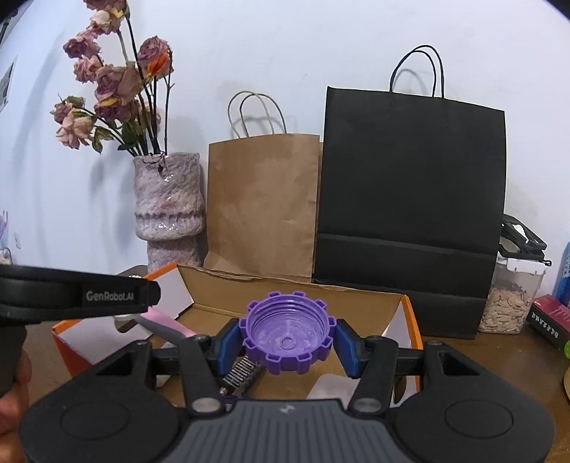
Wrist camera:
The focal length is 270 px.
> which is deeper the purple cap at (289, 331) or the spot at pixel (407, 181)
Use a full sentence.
When the purple cap at (289, 331) and the spot at pixel (407, 181) are compared by camera distance, the farther is the spot at pixel (407, 181).
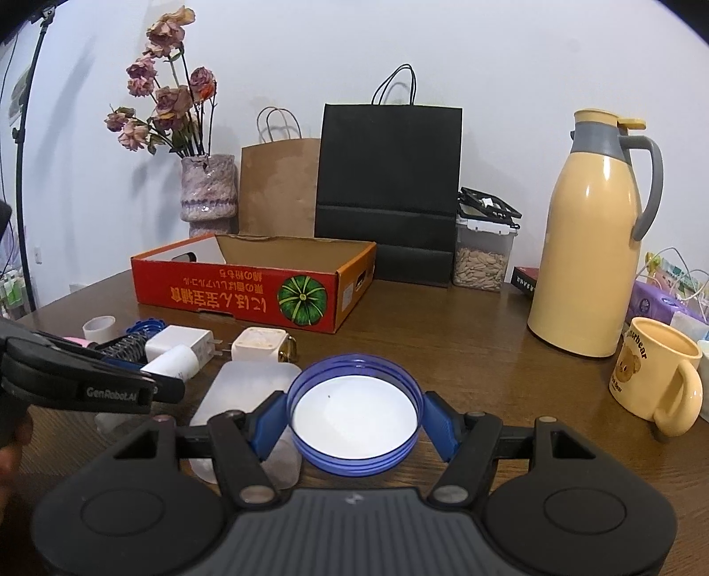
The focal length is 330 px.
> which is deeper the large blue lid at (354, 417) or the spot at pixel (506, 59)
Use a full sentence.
When the large blue lid at (354, 417) and the spot at pixel (506, 59) are compared by camera distance, the farther is the spot at pixel (506, 59).
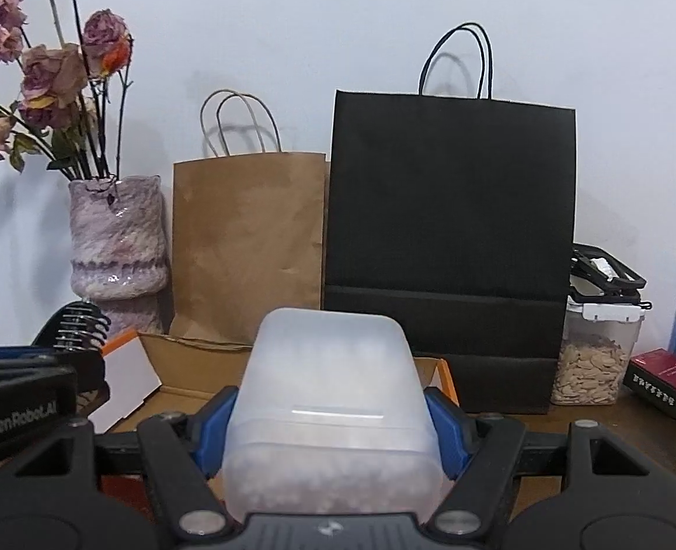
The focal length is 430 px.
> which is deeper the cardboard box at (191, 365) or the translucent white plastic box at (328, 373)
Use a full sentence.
When the cardboard box at (191, 365) and the translucent white plastic box at (328, 373) are compared by camera distance, the farther is the cardboard box.
